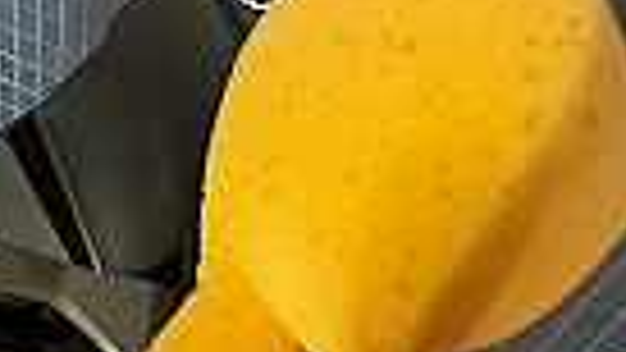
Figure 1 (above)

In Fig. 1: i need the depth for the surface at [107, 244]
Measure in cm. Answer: 45.5cm
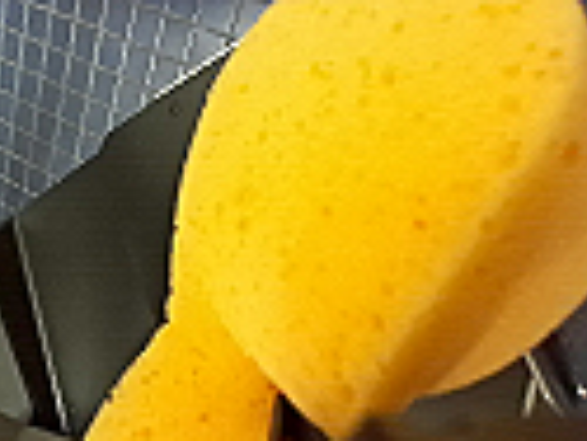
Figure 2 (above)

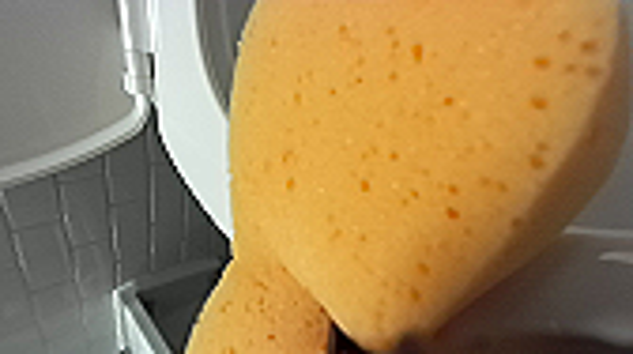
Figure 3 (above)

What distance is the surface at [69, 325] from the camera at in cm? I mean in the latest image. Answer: 72.7cm
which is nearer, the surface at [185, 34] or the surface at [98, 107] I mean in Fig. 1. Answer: the surface at [185, 34]
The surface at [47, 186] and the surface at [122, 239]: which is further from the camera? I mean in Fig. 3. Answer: the surface at [122, 239]
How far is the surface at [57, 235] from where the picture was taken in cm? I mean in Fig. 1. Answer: 44.6cm
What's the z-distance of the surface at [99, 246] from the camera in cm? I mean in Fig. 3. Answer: 68.8cm
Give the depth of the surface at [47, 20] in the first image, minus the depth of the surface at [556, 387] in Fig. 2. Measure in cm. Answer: 45.9cm
